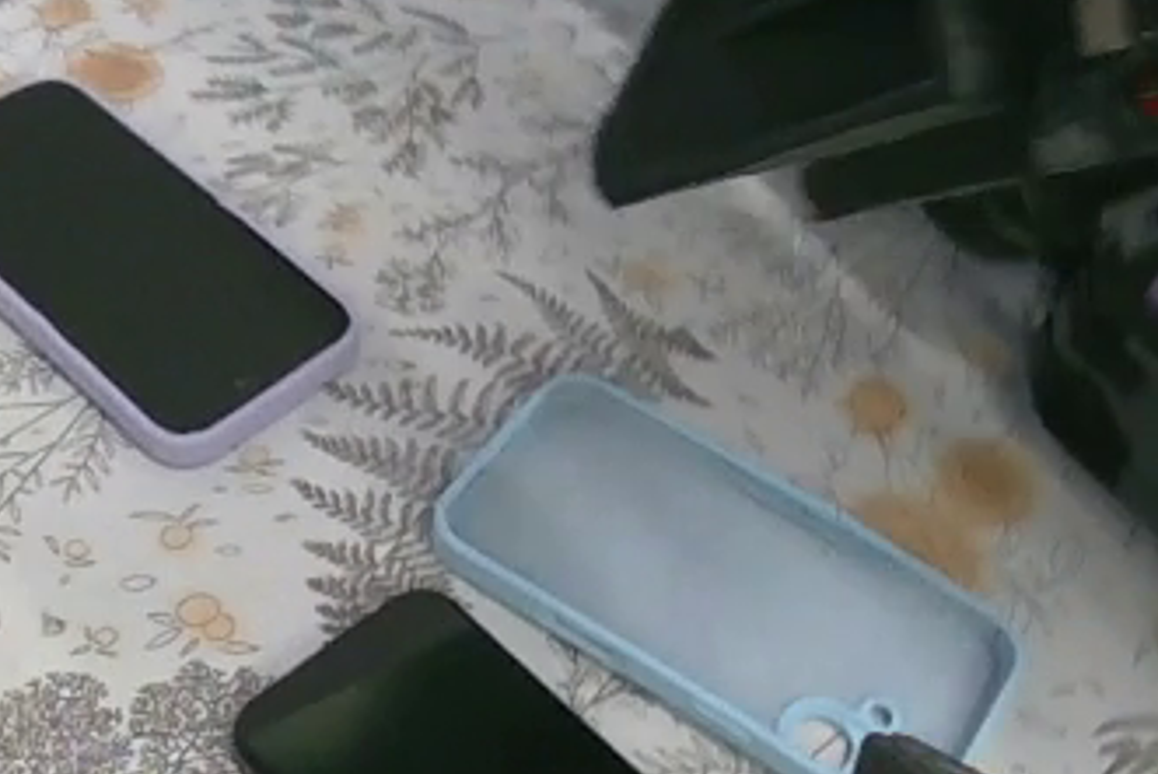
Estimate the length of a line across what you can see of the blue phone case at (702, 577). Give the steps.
Actual span ≈ 15.2 cm
Endpoints: (490, 445), (971, 745)
Span in the image = √((971 - 490)² + (745 - 445)²) = 567 px
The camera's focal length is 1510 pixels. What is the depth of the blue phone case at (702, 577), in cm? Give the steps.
Depth = focal length × actual span / span in the image = 1510 × 15.2 / 567 = 40.5 cm
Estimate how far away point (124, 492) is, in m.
0.411
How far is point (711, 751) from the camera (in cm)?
38.4
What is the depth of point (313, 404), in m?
0.434
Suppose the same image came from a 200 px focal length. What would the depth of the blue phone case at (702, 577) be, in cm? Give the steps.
Depth = focal length × actual span / span in the image = 200 × 15.2 / 567 = 5.4 cm
